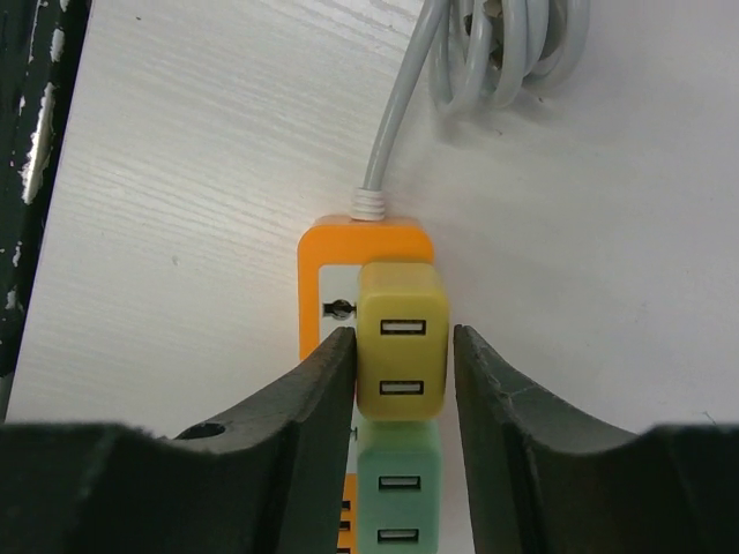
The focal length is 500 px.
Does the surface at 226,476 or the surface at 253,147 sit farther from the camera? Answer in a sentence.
I'd go with the surface at 253,147.
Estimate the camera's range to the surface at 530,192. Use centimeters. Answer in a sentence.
The camera is 20.2 centimetres from the surface at 530,192.
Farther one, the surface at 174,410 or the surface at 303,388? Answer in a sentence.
That's the surface at 174,410.
